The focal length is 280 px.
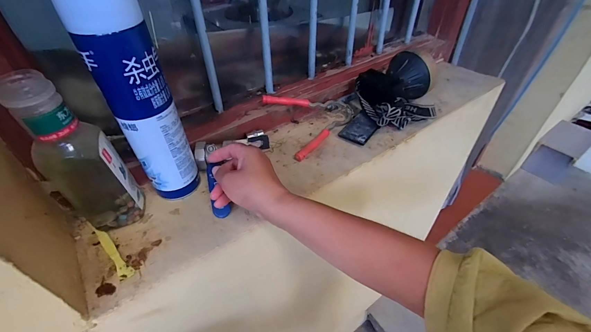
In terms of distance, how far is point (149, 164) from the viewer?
0.35 metres

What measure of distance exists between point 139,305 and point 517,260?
169.7 centimetres

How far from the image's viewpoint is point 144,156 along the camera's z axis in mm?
341

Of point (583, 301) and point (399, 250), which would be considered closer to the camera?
point (399, 250)

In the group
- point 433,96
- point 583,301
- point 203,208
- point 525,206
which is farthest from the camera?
point 525,206

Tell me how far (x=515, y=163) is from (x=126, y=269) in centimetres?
189.4

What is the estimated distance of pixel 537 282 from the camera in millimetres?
1362

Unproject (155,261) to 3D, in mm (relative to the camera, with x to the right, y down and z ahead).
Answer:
(-168, 115, 330)

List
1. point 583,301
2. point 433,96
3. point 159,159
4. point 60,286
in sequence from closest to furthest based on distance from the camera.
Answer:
1. point 60,286
2. point 159,159
3. point 433,96
4. point 583,301

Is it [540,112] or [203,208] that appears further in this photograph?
[540,112]

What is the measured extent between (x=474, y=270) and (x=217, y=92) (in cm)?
41.7

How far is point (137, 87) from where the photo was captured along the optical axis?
0.28m

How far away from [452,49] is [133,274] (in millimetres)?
857

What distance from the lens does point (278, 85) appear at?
0.54 meters

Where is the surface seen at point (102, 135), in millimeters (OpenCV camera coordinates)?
(-215, -34, 307)

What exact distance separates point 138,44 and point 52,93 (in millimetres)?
92

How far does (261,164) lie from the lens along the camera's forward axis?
0.33 metres

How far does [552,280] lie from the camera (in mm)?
1308

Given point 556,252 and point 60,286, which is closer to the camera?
point 60,286

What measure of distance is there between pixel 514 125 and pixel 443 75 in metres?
1.12

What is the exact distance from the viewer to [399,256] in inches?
11.19

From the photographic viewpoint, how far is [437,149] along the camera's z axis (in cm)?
63.8

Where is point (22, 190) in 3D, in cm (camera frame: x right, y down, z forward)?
(-28.7, 2.6, 29.0)
